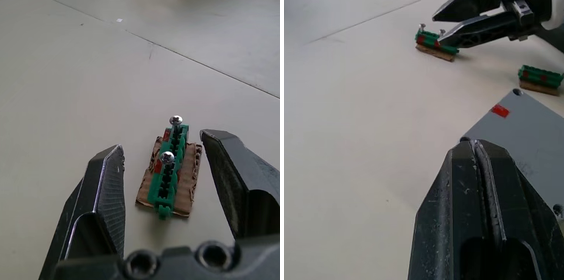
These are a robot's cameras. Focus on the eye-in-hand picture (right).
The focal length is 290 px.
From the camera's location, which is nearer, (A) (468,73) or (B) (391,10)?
(A) (468,73)

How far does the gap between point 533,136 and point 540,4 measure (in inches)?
5.94

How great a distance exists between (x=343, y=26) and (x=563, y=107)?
252 mm

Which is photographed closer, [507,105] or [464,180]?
[464,180]

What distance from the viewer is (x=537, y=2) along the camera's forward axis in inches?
10.20

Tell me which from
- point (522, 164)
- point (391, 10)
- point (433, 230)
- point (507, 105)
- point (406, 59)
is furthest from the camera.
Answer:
point (391, 10)

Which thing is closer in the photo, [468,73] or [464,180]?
[464,180]

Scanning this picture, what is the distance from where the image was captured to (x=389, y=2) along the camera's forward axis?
36.4cm

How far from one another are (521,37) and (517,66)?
4.1 centimetres

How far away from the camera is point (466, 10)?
0.995 ft

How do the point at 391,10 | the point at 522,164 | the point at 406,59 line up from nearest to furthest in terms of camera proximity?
the point at 522,164, the point at 406,59, the point at 391,10

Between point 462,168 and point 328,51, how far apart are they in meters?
0.257

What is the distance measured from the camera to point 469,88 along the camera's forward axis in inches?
11.31

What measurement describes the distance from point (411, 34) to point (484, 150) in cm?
27.9

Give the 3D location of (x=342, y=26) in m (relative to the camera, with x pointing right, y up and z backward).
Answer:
(-0.088, 0.124, -0.317)

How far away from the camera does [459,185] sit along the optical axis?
6.8cm

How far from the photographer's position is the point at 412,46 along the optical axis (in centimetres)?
31.5

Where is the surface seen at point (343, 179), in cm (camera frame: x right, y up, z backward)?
(-5.6, -2.7, -20.8)

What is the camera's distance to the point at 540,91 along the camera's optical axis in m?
0.301

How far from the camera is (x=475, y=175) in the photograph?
0.232 feet

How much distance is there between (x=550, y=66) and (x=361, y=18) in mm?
232

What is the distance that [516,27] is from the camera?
0.891 ft

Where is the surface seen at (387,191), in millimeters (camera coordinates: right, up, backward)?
(-25, -36, -207)
